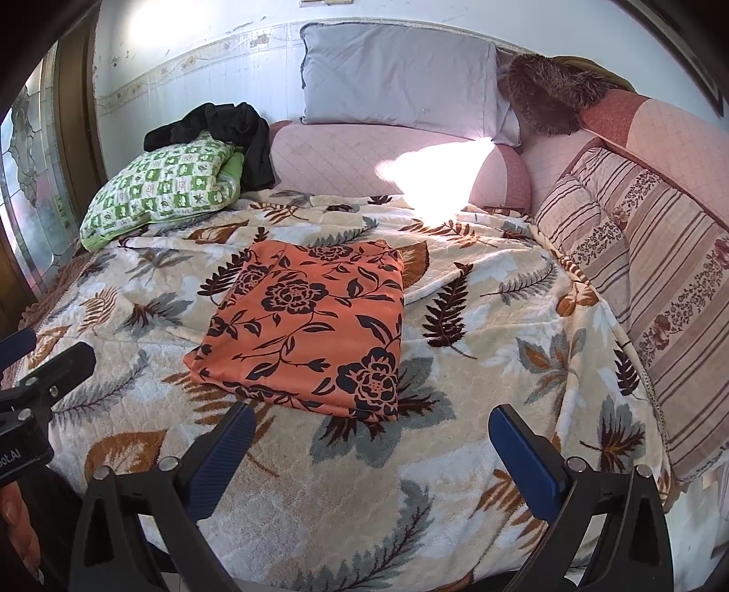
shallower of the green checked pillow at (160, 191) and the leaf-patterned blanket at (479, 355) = leaf-patterned blanket
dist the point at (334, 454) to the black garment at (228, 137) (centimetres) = 79
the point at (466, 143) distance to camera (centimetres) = 61
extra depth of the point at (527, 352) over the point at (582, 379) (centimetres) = 6
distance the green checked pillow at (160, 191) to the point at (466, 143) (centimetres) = 79
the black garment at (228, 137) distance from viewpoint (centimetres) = 57
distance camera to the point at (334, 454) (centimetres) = 25
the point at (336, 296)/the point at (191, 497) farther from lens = point at (336, 296)
